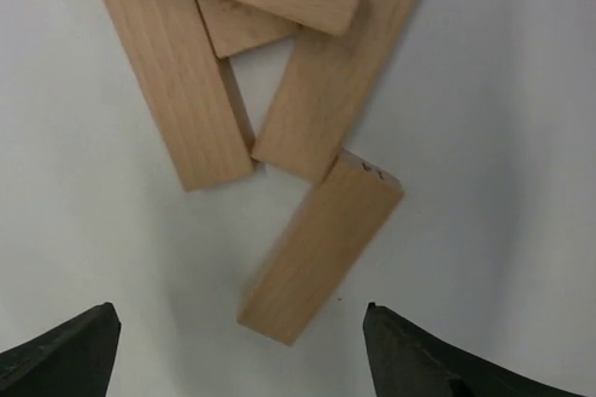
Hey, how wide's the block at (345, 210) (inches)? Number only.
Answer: 1.0
